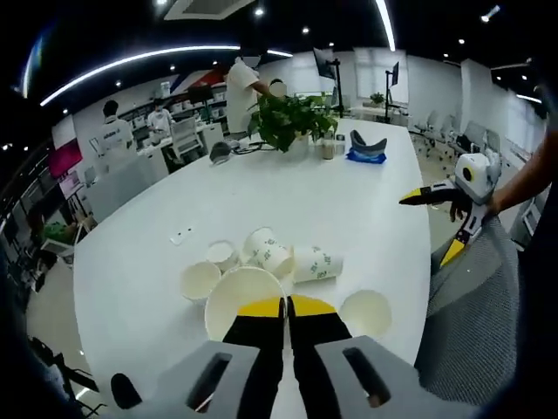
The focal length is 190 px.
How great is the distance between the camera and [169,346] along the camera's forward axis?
0.212 meters

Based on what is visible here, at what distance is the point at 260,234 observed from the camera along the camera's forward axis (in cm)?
34.2

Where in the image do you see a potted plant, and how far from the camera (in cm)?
(292, 118), 67.0 cm

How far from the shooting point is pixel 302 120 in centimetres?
68.3

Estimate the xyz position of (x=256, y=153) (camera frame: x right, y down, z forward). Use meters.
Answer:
(-0.144, -0.304, 0.969)

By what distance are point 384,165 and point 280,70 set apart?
6.250 metres

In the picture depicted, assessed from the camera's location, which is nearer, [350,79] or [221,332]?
[221,332]

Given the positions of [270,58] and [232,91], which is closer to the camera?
[232,91]

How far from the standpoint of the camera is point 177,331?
0.791ft

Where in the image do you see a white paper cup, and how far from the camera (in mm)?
(242, 297), 131 mm

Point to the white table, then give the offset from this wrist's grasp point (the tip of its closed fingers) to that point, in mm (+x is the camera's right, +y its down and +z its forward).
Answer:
(349, 200), offset (195, -76, 390)

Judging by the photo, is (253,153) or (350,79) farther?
(350,79)

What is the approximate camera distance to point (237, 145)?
1.084 meters

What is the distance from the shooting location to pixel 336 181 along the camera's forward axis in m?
0.616

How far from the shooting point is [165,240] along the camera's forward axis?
0.454 meters

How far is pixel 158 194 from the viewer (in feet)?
2.403

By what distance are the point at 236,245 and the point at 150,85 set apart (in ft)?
18.574

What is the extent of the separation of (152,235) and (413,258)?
0.720 meters

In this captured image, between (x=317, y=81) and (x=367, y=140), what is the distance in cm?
501.7

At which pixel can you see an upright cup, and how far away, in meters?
[364,312], 0.188 meters

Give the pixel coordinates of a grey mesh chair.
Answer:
(471, 322)

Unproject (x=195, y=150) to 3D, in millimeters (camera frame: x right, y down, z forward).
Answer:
(-1468, -978, 2743)
